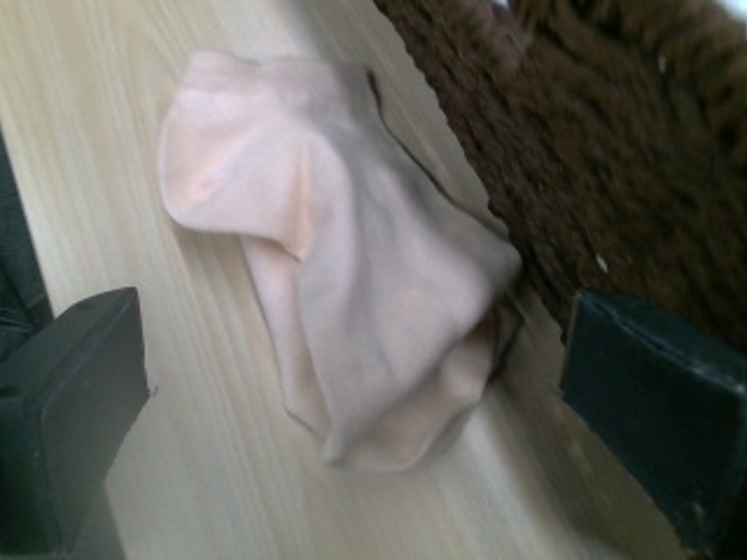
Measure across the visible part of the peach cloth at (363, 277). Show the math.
Actual size ≈ 16.0 cm
Edges: (202, 52), (463, 416)
Size in pixels = √((463 - 202)² + (416 - 52)²) = 448 px
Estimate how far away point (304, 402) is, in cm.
17.6
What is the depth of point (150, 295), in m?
0.194
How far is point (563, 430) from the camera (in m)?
0.165
